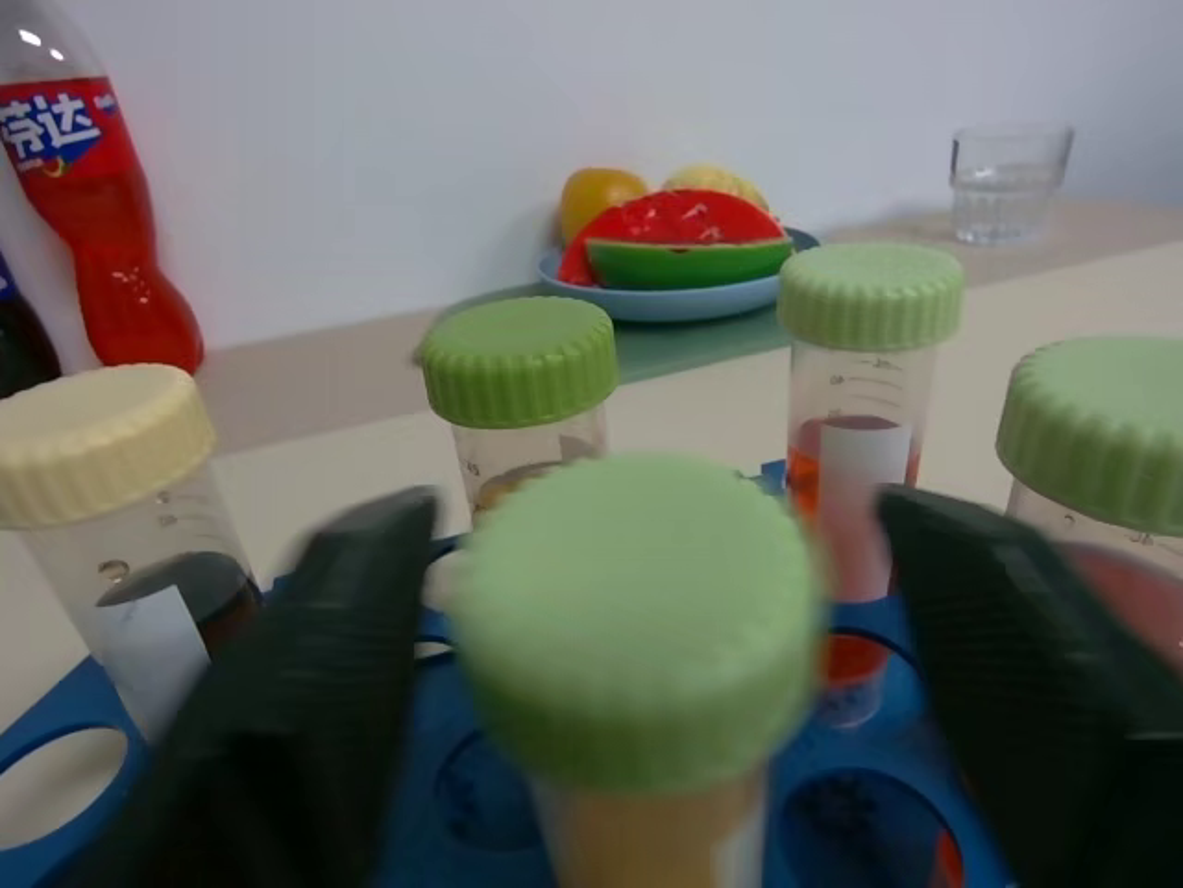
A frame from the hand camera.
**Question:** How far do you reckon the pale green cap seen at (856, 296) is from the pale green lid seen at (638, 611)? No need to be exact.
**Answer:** 9 cm

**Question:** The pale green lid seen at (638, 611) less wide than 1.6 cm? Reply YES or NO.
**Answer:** NO

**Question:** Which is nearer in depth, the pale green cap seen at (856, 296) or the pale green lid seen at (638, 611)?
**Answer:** the pale green lid

